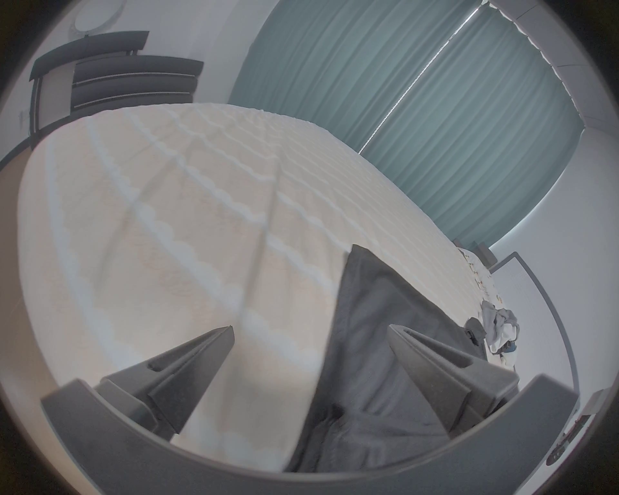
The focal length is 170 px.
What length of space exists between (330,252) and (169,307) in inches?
6.77

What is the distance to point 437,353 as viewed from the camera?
5.2 centimetres

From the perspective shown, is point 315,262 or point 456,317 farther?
point 456,317

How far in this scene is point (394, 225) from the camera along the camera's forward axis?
0.41 metres

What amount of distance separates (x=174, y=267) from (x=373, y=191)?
55.6cm

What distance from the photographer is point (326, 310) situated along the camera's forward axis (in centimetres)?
15.3

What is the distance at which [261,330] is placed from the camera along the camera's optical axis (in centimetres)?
11.2

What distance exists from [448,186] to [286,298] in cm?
181.0

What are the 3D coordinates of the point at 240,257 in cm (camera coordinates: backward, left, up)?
(-13.6, 5.7, -0.8)

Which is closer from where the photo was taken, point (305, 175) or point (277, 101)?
point (305, 175)

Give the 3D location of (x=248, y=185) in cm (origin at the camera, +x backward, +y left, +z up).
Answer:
(-20.2, 7.8, 8.1)

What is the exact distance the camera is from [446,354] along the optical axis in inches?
1.94

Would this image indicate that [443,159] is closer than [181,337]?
No

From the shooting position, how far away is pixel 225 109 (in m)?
0.34

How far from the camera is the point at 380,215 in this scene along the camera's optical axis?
401 mm

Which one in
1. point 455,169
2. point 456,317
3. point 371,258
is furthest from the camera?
point 455,169

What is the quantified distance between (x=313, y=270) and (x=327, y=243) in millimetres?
54

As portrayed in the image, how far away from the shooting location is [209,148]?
0.21 meters

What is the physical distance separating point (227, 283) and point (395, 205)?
0.64 meters

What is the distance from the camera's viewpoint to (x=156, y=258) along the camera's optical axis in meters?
0.10

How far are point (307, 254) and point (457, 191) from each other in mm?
1812

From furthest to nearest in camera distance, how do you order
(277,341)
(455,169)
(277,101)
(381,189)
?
(277,101)
(455,169)
(381,189)
(277,341)

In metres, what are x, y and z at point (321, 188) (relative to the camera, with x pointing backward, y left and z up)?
(-0.309, -0.025, 0.114)
